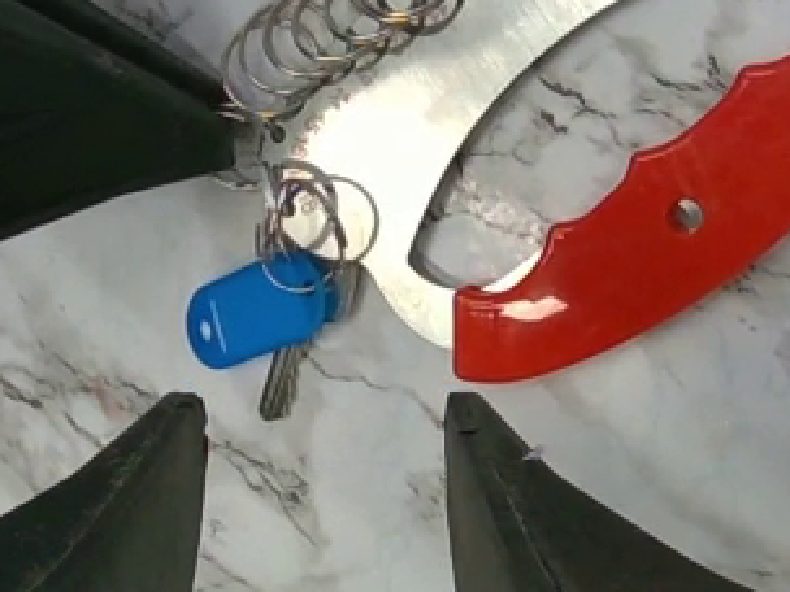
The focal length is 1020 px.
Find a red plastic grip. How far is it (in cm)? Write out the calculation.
Pixel: (700, 203)
Edges: (678, 138), (772, 246)
Size in the image = √((772 - 678)² + (246 - 138)²) = 143 px
Actual size ≈ 2.6 cm
Distance from the camera = focal length · actual size / size in the image = 1020 · 2.6 / 143 = 18.5 cm
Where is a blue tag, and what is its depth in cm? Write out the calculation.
Pixel: (255, 312)
Edges: (244, 269), (274, 349)
Size in the image = √((274 - 244)² + (349 - 269)²) = 85 px
Actual size ≈ 2.1 cm
Distance from the camera = focal length · actual size / size in the image = 1020 · 2.1 / 85 = 25.2 cm
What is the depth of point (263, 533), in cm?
26.7
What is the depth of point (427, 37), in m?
0.220
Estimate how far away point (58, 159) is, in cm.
22.0
